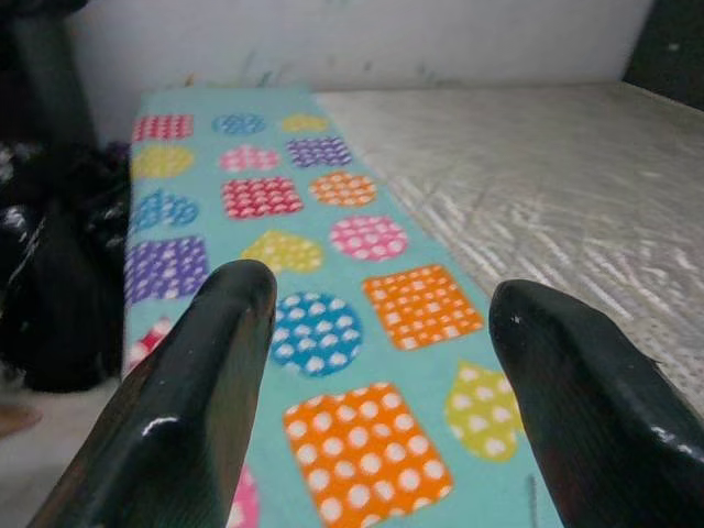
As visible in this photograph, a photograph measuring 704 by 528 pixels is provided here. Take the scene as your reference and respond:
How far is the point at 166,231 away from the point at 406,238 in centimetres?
36.3

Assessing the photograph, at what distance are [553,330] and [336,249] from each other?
0.595 meters

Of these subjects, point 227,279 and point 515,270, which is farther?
point 515,270

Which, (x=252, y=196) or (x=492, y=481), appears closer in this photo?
(x=492, y=481)

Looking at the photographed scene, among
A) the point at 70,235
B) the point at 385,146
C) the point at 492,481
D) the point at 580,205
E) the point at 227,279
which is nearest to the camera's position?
the point at 227,279

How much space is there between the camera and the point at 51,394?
86.2cm

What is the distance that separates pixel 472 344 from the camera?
0.536 metres

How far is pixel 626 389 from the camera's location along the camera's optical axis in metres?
0.061

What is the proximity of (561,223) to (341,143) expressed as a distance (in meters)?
0.475

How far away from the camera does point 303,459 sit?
406mm

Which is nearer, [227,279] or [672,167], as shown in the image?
[227,279]

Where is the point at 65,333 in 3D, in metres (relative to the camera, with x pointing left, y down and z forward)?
(0.521, 0.124, 0.798)

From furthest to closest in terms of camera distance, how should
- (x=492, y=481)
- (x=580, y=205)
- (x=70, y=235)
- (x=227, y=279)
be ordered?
(x=580, y=205) → (x=70, y=235) → (x=492, y=481) → (x=227, y=279)

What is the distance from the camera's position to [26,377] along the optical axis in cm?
86.2

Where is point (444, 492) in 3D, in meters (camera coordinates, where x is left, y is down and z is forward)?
(-0.077, 0.200, 0.393)

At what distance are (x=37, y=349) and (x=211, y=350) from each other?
3.153ft

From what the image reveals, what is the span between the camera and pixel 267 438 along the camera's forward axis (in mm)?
419

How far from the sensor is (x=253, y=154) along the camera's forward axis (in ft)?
2.918

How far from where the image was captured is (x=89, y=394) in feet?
2.857

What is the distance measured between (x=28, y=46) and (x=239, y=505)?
2.825 ft

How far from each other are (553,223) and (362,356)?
47.1cm

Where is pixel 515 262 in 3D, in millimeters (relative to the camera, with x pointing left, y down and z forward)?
(-241, -3, 684)

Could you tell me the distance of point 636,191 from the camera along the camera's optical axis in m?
0.912
